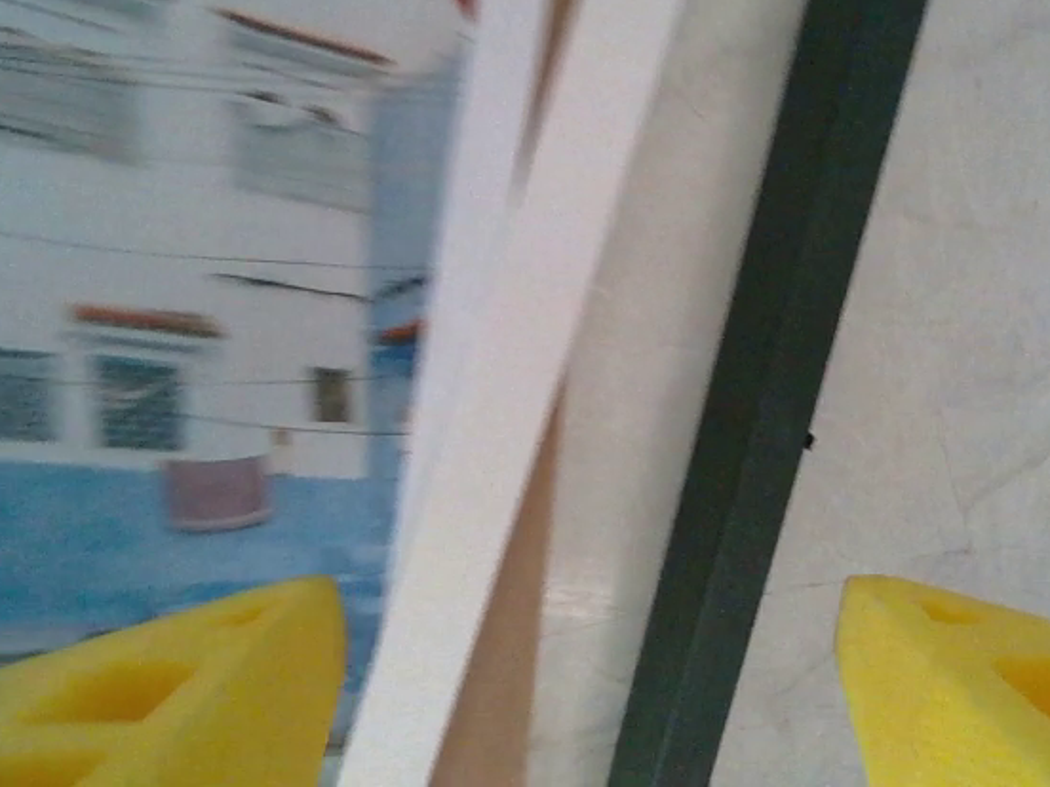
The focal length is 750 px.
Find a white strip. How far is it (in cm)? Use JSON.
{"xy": [609, 63], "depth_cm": 17.9}
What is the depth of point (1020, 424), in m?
0.254
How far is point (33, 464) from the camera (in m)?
0.161
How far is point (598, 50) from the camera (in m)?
0.178
